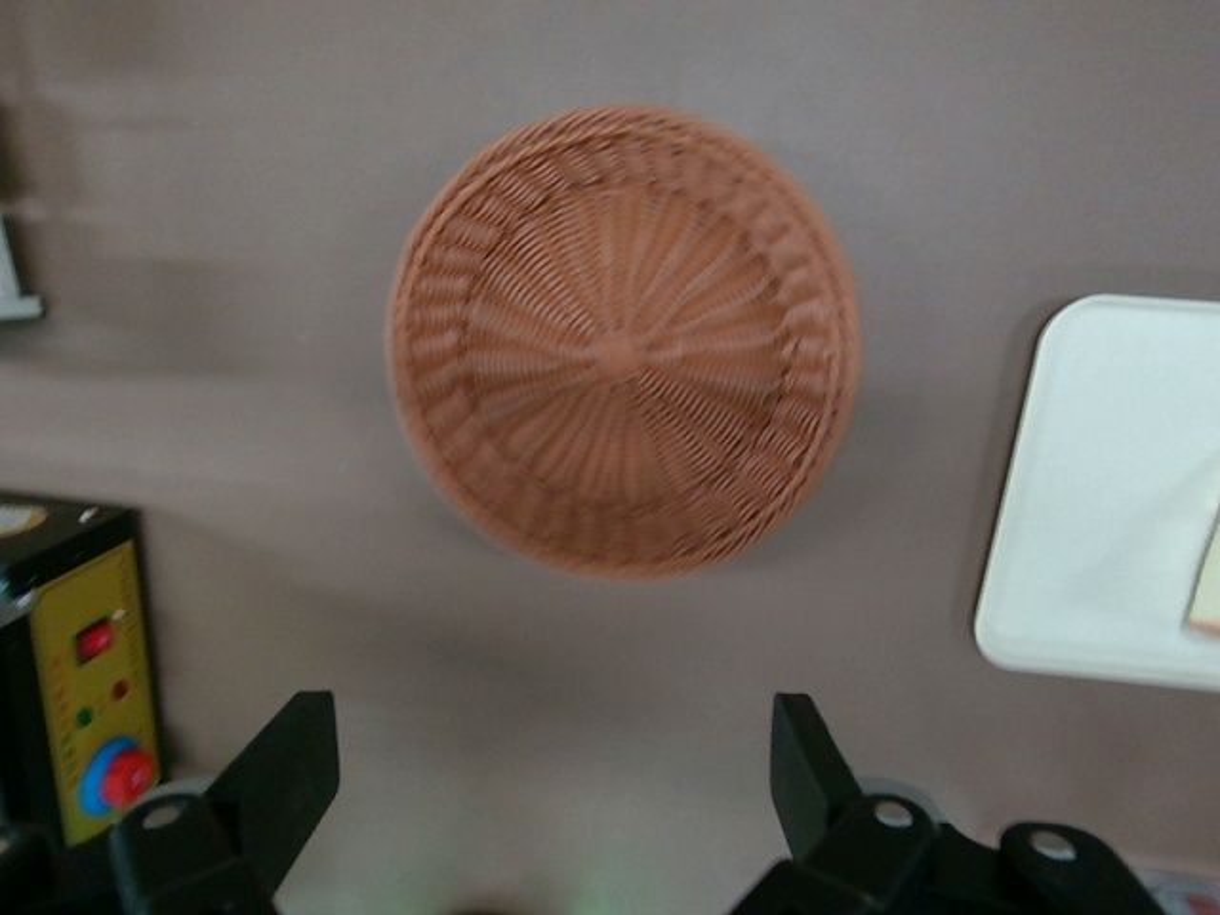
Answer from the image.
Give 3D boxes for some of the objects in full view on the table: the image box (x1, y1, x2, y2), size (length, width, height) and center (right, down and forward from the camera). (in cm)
round wicker basket: [389, 107, 860, 578]; [28.2, 28.0, 5.7]; [0.7, -6.6, 48.2] cm

